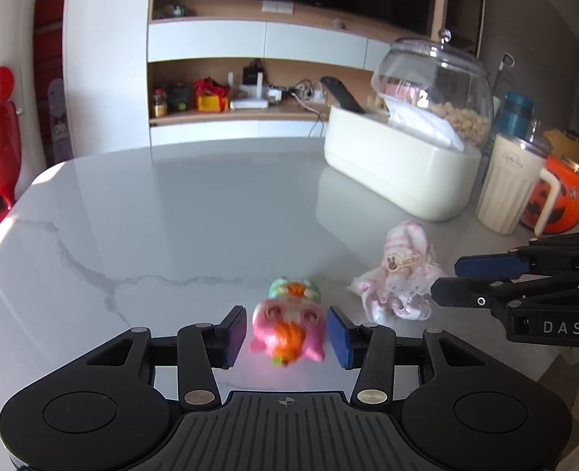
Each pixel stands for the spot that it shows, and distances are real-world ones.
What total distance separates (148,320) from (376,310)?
17.5cm

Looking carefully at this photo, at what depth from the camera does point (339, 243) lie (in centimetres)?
30.5

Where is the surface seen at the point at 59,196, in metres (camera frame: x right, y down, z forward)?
(-0.347, -0.061, 0.335)

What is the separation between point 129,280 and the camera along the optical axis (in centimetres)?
22.9

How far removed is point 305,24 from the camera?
1156 mm

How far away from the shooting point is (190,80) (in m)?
1.332

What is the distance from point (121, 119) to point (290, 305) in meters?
1.384

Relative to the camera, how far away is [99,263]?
0.239 metres

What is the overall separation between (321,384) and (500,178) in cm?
36.2

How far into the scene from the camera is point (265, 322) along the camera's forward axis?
0.560 feet

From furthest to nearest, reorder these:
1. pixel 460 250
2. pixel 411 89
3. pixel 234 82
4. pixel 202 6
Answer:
1. pixel 234 82
2. pixel 202 6
3. pixel 411 89
4. pixel 460 250

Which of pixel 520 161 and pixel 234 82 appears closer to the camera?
pixel 520 161

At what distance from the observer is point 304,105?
1.532m

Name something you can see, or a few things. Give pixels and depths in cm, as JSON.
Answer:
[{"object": "pale marble-look desk", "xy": [136, 202], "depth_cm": 33.6}]

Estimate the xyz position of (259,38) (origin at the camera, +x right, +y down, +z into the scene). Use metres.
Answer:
(-0.138, -0.935, 1.142)

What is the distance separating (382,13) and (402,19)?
0.156 meters

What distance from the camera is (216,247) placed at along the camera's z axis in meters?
0.279

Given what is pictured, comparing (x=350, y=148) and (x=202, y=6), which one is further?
(x=202, y=6)
